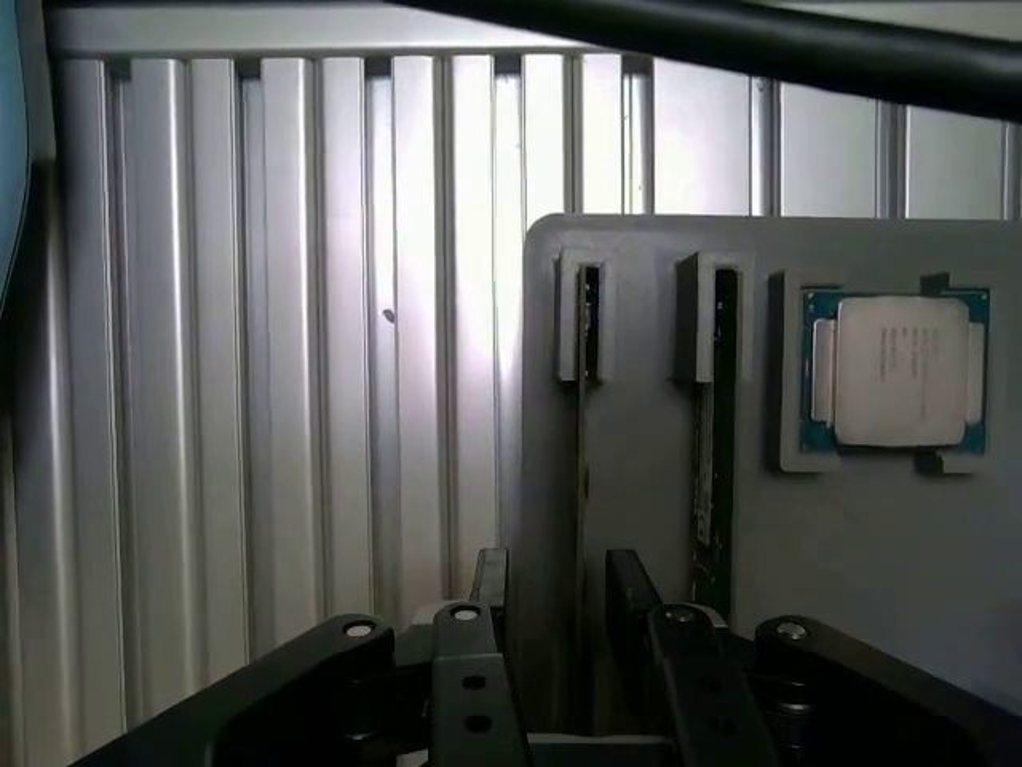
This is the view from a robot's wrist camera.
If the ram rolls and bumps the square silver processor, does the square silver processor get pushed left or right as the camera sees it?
right
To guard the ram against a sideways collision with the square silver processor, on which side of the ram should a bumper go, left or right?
right
